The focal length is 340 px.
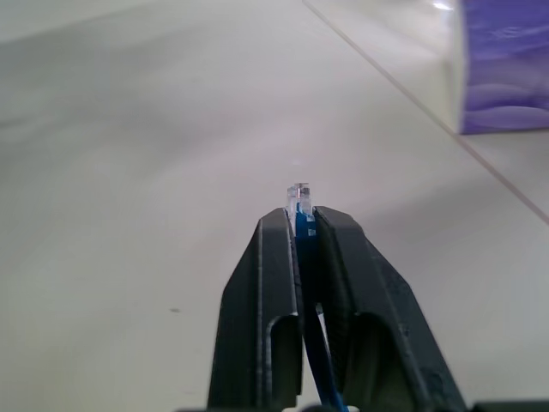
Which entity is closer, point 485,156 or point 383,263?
point 383,263

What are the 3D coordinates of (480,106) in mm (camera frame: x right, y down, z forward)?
(130, -61, 206)

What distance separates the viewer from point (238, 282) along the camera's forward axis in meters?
0.067

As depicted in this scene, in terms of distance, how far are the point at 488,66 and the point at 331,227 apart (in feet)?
0.604

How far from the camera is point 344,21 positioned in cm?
33.7

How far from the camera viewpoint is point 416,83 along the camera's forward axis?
0.268 metres

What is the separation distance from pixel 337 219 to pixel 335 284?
0.81 inches

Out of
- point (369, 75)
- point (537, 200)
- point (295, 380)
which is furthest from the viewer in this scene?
point (369, 75)

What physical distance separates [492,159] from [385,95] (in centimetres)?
9.4

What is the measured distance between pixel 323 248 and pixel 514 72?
0.639 ft

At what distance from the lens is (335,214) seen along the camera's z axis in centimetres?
8.5

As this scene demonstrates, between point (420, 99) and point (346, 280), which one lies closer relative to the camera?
point (346, 280)

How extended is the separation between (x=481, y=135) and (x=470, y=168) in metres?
0.032

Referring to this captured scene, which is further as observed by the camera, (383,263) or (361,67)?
(361,67)

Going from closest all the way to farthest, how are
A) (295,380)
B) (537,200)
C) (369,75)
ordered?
(295,380)
(537,200)
(369,75)

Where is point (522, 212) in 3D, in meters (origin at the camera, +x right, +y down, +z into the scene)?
(0.140, 0.004, 0.186)

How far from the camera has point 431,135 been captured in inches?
9.08

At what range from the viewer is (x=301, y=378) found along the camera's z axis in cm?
6.4

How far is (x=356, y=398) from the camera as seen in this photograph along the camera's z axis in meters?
0.066

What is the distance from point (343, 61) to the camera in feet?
0.980

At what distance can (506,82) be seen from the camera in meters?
0.196

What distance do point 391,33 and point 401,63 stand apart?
5.0 cm

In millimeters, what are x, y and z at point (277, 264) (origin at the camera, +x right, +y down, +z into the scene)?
(1, 12, 67)
